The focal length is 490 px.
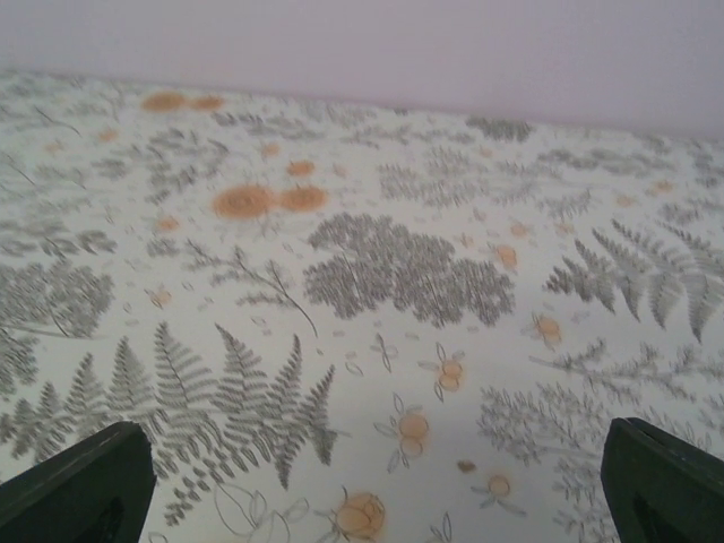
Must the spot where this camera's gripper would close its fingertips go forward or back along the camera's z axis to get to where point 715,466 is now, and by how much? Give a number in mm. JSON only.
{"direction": "back", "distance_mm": 26}

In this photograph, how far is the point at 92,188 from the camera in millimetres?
347

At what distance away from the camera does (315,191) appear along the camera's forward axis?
0.34 metres

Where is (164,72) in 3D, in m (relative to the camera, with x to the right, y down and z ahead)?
(-0.188, -0.189, 0.465)

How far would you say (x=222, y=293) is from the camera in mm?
273

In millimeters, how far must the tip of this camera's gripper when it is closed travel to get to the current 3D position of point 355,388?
137

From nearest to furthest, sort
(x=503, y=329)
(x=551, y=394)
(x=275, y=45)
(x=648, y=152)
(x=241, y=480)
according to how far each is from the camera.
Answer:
(x=241, y=480) < (x=551, y=394) < (x=503, y=329) < (x=648, y=152) < (x=275, y=45)

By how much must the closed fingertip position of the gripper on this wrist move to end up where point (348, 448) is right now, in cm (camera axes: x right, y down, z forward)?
(-0.9, 4.1, 11.3)

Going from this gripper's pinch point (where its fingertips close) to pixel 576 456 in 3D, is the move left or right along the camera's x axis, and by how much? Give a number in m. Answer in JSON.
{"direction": "right", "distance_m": 0.088}

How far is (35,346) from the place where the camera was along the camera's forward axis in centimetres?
24.7

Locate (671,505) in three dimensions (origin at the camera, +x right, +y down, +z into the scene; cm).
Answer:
(4.9, 3.7, 7.4)

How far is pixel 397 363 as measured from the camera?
0.24 meters

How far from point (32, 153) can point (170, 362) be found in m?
0.26

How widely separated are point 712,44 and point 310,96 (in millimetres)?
325

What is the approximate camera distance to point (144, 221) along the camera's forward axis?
32.0 centimetres

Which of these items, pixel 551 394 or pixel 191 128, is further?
pixel 191 128

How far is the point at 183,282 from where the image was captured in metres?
0.28

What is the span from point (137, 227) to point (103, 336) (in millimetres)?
89

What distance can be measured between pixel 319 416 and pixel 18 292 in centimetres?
19.0

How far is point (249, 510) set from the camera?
190mm

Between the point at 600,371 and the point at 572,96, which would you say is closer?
the point at 600,371

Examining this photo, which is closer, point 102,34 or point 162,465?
point 162,465

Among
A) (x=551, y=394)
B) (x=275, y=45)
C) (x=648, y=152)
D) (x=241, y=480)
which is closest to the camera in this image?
(x=241, y=480)

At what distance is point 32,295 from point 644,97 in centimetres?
46.1

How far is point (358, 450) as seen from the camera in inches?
8.17

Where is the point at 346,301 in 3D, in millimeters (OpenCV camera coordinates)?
(-8, 17, 270)

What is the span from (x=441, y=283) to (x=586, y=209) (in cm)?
13.0
